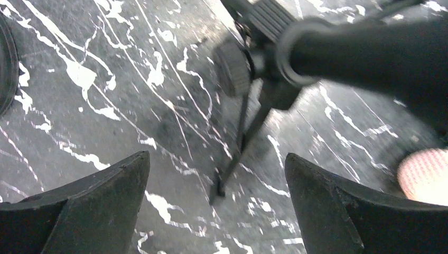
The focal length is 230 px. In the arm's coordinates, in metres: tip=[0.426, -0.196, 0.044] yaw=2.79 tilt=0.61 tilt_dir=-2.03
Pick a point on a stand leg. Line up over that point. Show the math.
Stand leg: at (221, 174)
Spot straight below the gripper: (214, 146)
Gap right in the image ~ 0.005 m
Gap up in the image ~ -0.024 m
Image right, in the arm's axes = (cos(yaw), sin(yaw)) = (cos(2.79), sin(2.79)) = (-0.939, 0.344)
Image up, in the arm's axes = (-sin(yaw), cos(yaw)) = (-0.344, -0.939)
Move = gap right * image right + gap up * image up = 0.005 * (-0.939, 0.344) + (-0.024) * (-0.344, -0.939) = (0.004, 0.024) m
Goal = tip + move = (0.426, -0.196) + (0.004, 0.024) = (0.430, -0.172) m
Length of the move = sqrt(0.004**2 + 0.024**2) = 0.024 m
Already lined up (within 0.02 m)? 0.024 >= 0.02, so no
